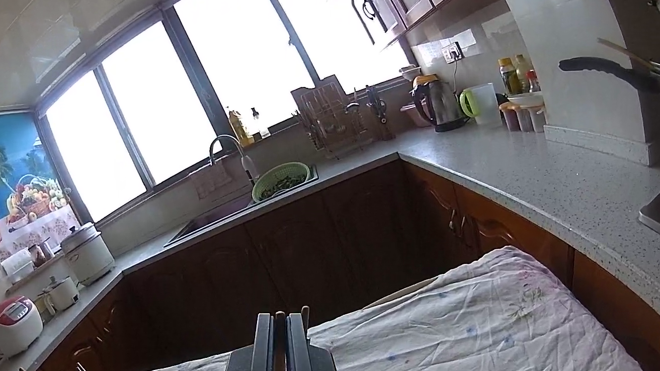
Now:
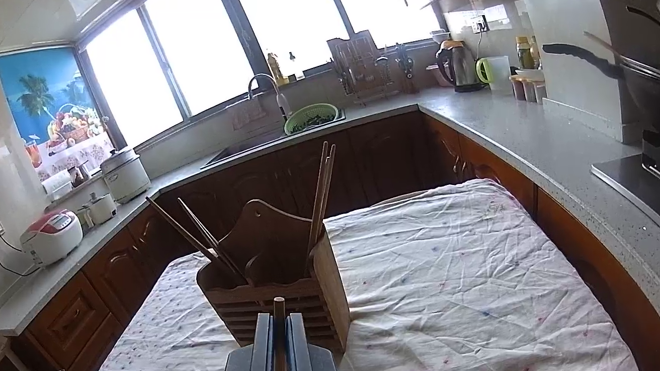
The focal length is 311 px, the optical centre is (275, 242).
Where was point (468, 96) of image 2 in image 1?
[452, 135]
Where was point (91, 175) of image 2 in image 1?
[53, 253]
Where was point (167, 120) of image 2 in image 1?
[129, 192]
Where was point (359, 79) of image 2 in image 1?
[329, 130]
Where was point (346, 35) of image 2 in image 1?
[311, 84]
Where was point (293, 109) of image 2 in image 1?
[260, 172]
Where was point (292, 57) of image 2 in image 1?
[255, 113]
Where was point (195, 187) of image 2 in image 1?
[161, 267]
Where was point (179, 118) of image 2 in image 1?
[141, 189]
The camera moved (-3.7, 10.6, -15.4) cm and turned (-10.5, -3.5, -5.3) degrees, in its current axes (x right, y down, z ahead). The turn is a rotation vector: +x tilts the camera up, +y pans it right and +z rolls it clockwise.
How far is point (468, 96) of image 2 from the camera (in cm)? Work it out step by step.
Same point in image 1: (452, 135)
Lens distortion: too large to triangulate
Depth by eye ≈ 100.3 cm
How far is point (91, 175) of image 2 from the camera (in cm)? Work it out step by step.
Same point in image 1: (53, 253)
Lens distortion: too large to triangulate
Depth by eye ≈ 188.1 cm
